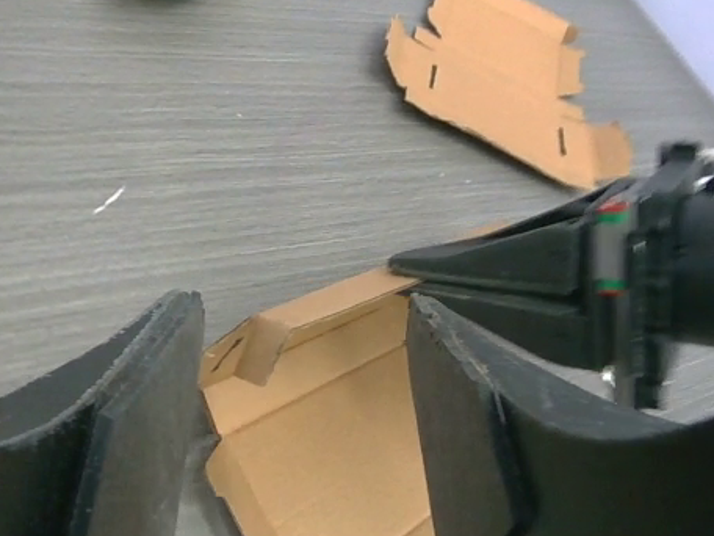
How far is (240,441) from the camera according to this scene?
0.930ft

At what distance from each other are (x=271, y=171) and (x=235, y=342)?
0.183 m

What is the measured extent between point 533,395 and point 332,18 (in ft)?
1.544

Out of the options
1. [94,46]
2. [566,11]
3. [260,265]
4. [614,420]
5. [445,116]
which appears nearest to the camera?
[614,420]

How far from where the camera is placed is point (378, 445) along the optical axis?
313mm

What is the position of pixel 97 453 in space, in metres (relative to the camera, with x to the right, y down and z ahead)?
(-0.032, 0.023, 0.075)

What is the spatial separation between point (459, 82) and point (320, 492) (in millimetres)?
363

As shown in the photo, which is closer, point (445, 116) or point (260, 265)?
point (260, 265)

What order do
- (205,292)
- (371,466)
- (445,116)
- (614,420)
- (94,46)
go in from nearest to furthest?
(614,420)
(371,466)
(205,292)
(94,46)
(445,116)

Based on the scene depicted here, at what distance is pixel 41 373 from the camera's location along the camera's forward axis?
271 millimetres

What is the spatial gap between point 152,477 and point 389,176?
0.346m

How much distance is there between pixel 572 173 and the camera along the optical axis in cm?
50.0

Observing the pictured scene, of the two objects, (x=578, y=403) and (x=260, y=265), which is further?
(x=260, y=265)

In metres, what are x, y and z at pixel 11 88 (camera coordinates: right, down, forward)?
(-0.202, -0.104, 0.340)

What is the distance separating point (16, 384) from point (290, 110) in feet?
0.817

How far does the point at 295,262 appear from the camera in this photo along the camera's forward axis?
35.8 cm

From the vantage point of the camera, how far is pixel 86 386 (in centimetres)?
8.7

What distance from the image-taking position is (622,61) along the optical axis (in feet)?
2.189

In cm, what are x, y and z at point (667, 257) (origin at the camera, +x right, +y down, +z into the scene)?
(10.2, -0.4, 20.7)

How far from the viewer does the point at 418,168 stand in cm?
44.4

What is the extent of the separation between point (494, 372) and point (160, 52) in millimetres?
377

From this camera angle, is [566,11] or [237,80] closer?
[237,80]

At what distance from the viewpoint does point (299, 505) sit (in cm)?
28.0
